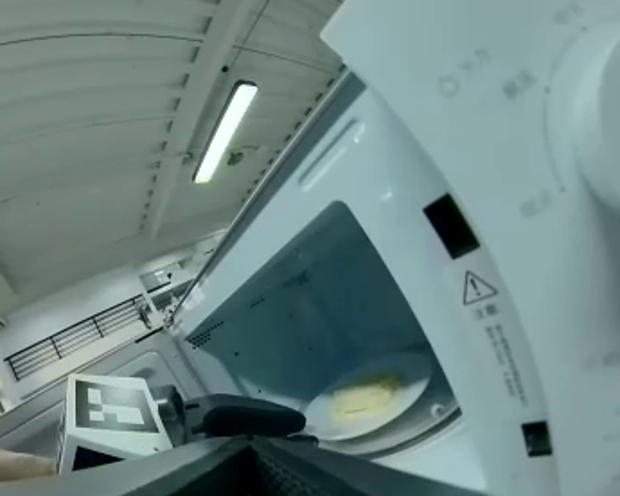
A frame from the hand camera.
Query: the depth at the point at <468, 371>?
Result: The point at <468, 371> sits 0.109 m from the camera.
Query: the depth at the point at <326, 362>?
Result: The point at <326, 362> sits 0.434 m from the camera.
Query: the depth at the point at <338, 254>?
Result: The point at <338, 254> sits 0.441 m from the camera.
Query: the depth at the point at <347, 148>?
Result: The point at <347, 148> sits 0.117 m from the camera.
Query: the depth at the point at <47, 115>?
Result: The point at <47, 115> sits 1.276 m from the camera.
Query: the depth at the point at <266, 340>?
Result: The point at <266, 340> sits 0.388 m from the camera.
